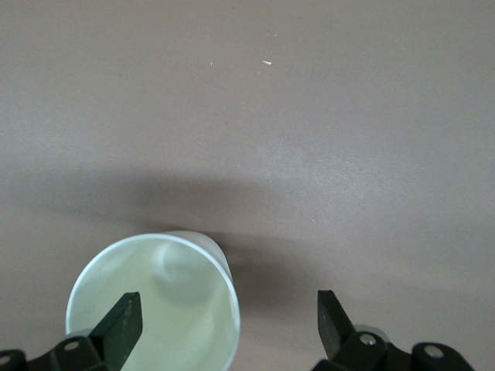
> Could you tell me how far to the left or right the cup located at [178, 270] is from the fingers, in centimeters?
left: 3.8 centimeters
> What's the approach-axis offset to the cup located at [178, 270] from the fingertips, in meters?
0.043 meters
